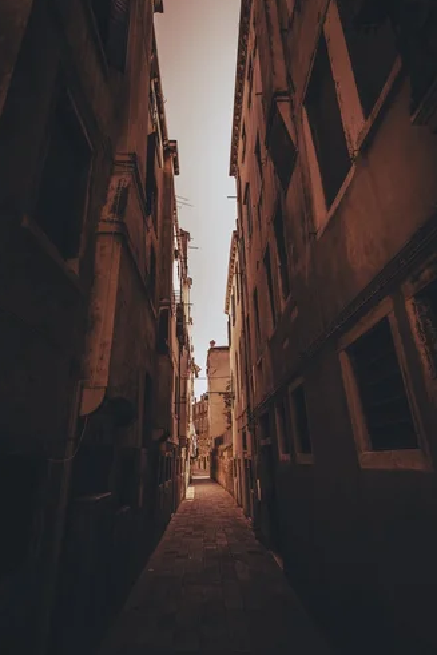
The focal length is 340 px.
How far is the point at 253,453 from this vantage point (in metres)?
13.0

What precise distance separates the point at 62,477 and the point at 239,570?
6.21 meters

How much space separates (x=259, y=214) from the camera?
33.1 feet

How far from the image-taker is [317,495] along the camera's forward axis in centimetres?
535

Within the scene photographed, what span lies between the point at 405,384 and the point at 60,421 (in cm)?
371

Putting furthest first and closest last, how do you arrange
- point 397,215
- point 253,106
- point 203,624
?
point 253,106 > point 203,624 > point 397,215

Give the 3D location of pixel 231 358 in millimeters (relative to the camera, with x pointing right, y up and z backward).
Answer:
(892, -2026, -23334)

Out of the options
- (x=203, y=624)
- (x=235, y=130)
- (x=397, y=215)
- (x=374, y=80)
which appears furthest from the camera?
(x=235, y=130)

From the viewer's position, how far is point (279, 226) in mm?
8130

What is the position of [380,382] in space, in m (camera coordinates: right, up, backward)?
(1.70, -0.56, -3.65)

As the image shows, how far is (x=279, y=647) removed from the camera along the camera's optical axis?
4.94 metres

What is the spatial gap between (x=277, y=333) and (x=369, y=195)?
496 centimetres

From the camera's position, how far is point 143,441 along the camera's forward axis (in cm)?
885

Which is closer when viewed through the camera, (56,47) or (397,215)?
(397,215)

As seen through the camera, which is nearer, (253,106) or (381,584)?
(381,584)

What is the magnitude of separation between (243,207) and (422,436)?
1280cm

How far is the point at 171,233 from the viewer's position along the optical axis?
13.7 meters

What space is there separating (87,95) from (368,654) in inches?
298

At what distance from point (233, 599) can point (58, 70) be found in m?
8.92

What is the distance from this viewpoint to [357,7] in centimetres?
245

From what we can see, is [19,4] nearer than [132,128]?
Yes

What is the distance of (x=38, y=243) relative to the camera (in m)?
3.36

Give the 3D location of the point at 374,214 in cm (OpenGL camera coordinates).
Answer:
(154, 113, -329)
